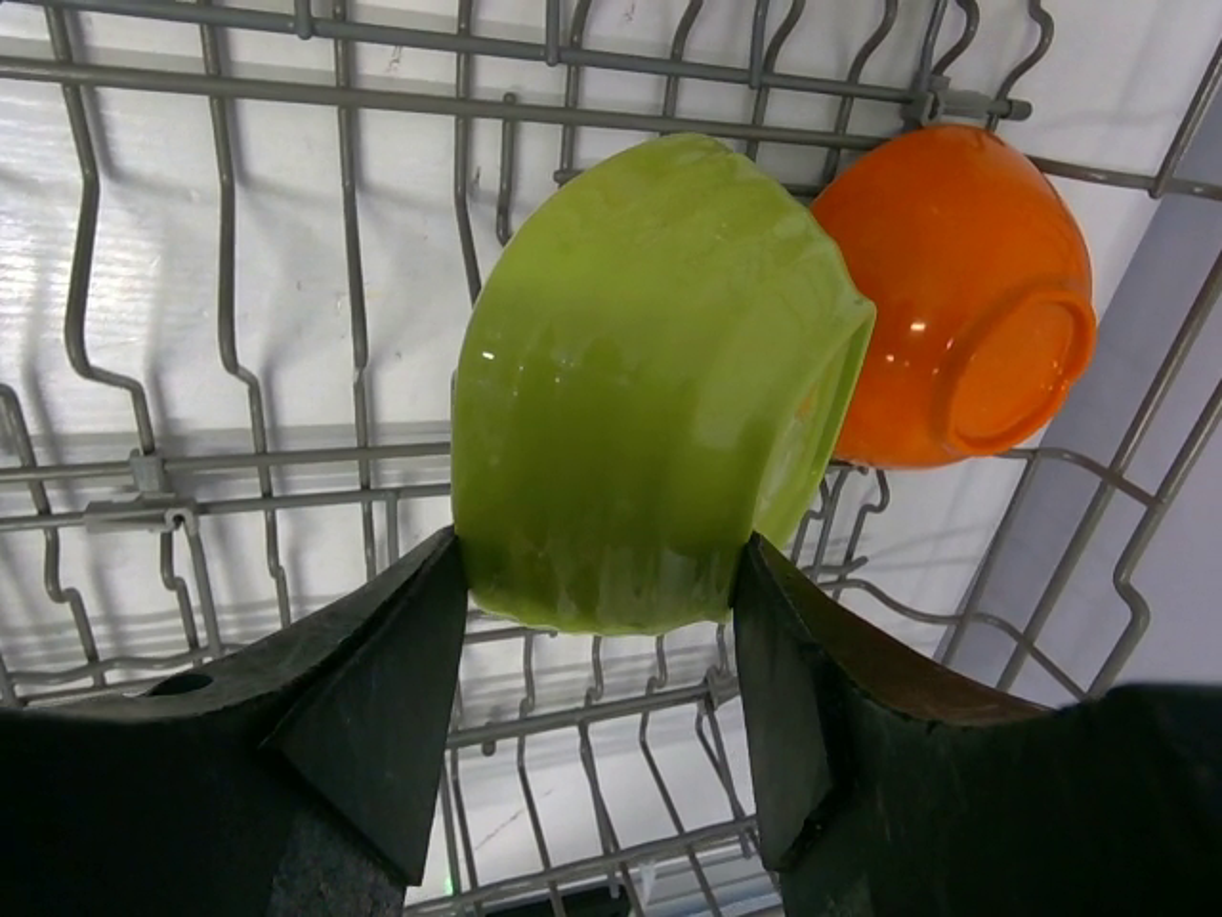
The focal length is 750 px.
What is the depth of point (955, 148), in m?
0.217
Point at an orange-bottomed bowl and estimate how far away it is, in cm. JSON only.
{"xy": [965, 249], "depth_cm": 20.5}
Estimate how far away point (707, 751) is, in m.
0.371
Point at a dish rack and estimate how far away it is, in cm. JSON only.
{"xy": [554, 707], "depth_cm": 32.5}
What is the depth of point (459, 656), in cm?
13.7
